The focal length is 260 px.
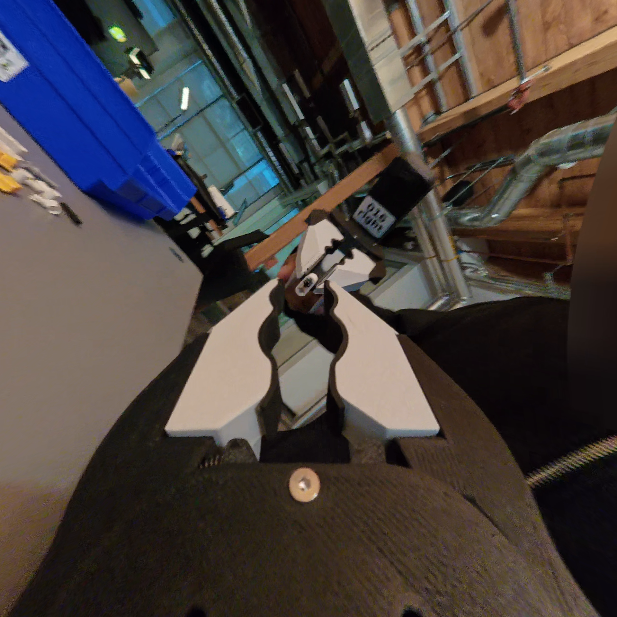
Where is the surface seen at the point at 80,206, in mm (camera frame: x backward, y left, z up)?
(-252, 222, 100)

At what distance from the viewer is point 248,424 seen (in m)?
0.067

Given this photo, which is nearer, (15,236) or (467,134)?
(15,236)

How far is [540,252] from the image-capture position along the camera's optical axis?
9.049 ft

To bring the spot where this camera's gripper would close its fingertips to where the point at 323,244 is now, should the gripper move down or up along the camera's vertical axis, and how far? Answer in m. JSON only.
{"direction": "up", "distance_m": 0.032}

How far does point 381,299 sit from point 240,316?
10.679 feet

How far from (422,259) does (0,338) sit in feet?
11.696

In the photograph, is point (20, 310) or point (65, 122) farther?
point (65, 122)

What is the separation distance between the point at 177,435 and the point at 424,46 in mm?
3695

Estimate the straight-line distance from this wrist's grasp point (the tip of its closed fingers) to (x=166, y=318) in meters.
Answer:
0.162

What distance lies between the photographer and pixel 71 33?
0.247 m

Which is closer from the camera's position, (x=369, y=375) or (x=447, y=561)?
(x=447, y=561)

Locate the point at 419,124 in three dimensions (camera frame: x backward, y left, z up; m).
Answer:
(-2.907, -1.251, 2.063)

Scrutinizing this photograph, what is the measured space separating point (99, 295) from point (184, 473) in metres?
0.174

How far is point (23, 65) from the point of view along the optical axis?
0.250 meters

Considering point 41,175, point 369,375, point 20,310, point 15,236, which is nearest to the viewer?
point 369,375

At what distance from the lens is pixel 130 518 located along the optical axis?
0.046m

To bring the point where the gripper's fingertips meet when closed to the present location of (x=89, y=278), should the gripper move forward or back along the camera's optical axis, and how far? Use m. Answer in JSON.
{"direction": "forward", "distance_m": 0.028}

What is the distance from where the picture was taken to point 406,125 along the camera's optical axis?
2.388 m

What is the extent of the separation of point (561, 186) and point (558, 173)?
116 millimetres

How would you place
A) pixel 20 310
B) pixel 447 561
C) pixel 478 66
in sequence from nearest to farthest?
pixel 447 561 → pixel 20 310 → pixel 478 66

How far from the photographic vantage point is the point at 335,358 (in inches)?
3.57

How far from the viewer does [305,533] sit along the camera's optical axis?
0.044m

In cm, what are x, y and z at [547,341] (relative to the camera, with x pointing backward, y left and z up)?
(-25.4, -23.5, -3.2)

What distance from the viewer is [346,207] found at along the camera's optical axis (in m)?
4.053

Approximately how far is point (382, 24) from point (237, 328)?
10.062 feet

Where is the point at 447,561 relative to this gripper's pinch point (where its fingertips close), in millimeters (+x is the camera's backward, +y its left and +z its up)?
(111, -22, -55)
